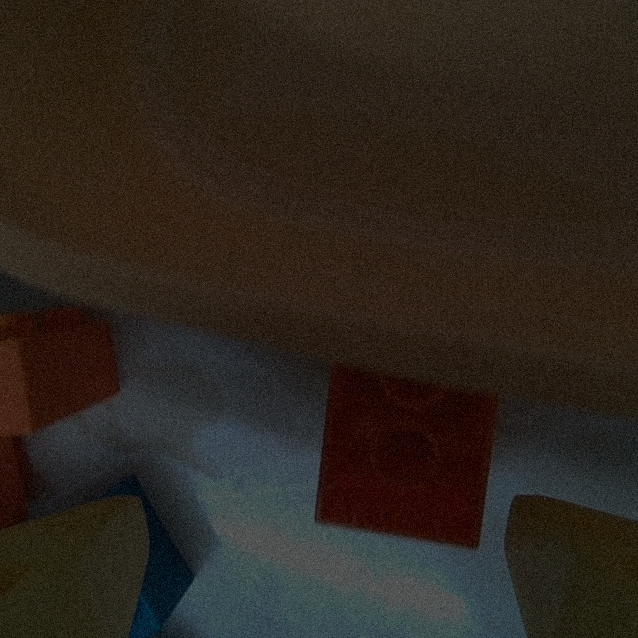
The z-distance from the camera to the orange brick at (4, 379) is 10 centimeters.
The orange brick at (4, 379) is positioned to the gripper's left.
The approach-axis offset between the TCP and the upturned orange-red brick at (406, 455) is 1 centimeter.
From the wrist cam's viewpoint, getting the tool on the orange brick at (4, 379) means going up.
